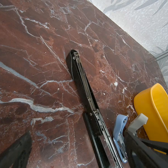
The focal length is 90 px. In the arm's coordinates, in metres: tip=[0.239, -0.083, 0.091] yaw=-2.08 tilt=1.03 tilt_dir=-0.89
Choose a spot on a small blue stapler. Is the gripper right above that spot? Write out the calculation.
Small blue stapler: pixel (119, 130)
Spot straight below the gripper: (49, 136)
Offset right in the picture: about 0.151 m
Offset up in the picture: about 0.008 m
Picture right, in the arm's axes = (cos(yaw), sin(yaw)) = (cos(-2.08), sin(-2.08)) = (-0.487, -0.873)
Picture up, in the arm's axes = (-sin(yaw), cos(yaw)) = (0.873, -0.487)
Move = offset right * picture right + offset up * picture up = 0.151 * (-0.487, -0.873) + 0.008 * (0.873, -0.487) = (-0.067, -0.136) m
New position = tip + move = (0.239, -0.083) + (-0.067, -0.136) = (0.172, -0.219) m
Length of the move = sqrt((-0.067)^2 + (-0.136)^2) = 0.152 m
Lined up (within 0.02 m)? 0.152 >= 0.02, so no
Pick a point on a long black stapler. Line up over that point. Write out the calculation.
Long black stapler: pixel (84, 87)
Spot straight below the gripper: (49, 136)
Offset right in the picture: about 0.057 m
Offset up in the picture: about 0.088 m
Picture right, in the arm's axes = (cos(yaw), sin(yaw)) = (cos(-2.08), sin(-2.08)) = (-0.487, -0.873)
Picture up, in the arm's axes = (-sin(yaw), cos(yaw)) = (0.873, -0.487)
Move = offset right * picture right + offset up * picture up = 0.057 * (-0.487, -0.873) + 0.088 * (0.873, -0.487) = (0.049, -0.093) m
New position = tip + move = (0.239, -0.083) + (0.049, -0.093) = (0.288, -0.176) m
Length of the move = sqrt(0.049^2 + (-0.093)^2) = 0.105 m
Lined up before the move (within 0.02 m)? 0.105 >= 0.02, so no
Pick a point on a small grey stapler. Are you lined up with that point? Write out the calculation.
Small grey stapler: pixel (138, 121)
Spot straight below the gripper: (49, 136)
Offset right in the picture: about 0.190 m
Offset up in the picture: about 0.026 m
Picture right, in the arm's axes = (cos(yaw), sin(yaw)) = (cos(-2.08), sin(-2.08)) = (-0.487, -0.873)
Picture up, in the arm's axes = (-sin(yaw), cos(yaw)) = (0.873, -0.487)
Move = offset right * picture right + offset up * picture up = 0.190 * (-0.487, -0.873) + 0.026 * (0.873, -0.487) = (-0.070, -0.179) m
New position = tip + move = (0.239, -0.083) + (-0.070, -0.179) = (0.169, -0.262) m
Length of the move = sqrt((-0.070)^2 + (-0.179)^2) = 0.192 m
Lined up (within 0.02 m)? 0.192 >= 0.02, so no
